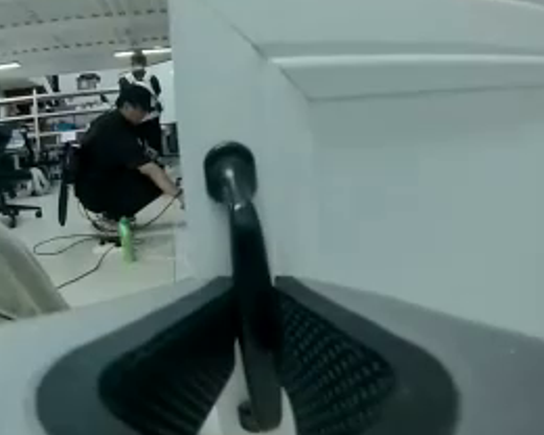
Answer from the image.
Determine whether point (x=61, y=254) or point (x=17, y=220) is closer to the camera.
point (x=61, y=254)
Using depth, how far is point (x=13, y=178) from point (x=88, y=239)?
1.25 m
Depth to point (x=13, y=178), please.
2.38 m
